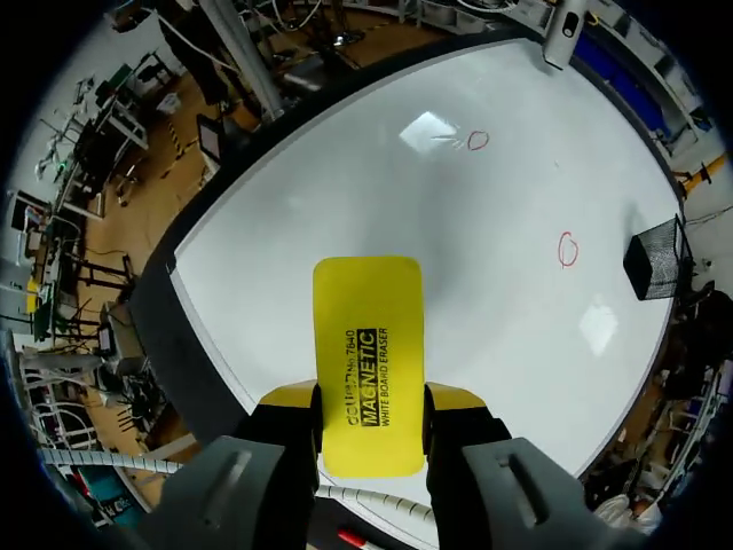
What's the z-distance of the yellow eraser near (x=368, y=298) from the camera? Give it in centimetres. 9.6cm
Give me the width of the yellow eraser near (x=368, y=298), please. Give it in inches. 1.7in
